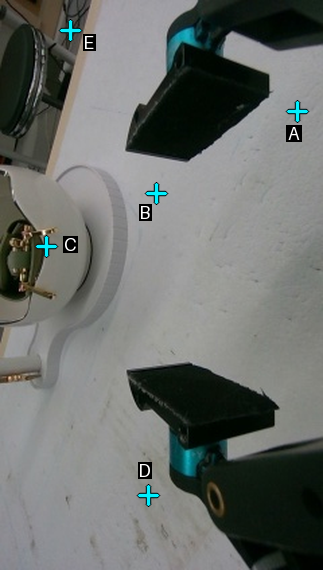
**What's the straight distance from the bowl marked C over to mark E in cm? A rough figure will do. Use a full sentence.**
Between the bowl marked C and mark E, the distance is 237 cm.

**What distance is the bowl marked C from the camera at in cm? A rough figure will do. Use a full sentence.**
The bowl marked C lies at roughly 21 cm from the camera.

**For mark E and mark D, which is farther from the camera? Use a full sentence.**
Between mark E and mark D, the object deeper in the scene is mark E.

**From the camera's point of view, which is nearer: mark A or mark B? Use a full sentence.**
Of mark B and mark A, the one nearer the lens is mark A.

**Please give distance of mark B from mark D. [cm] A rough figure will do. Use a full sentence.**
The segment joining mark B and mark D has a length of 23 cm.

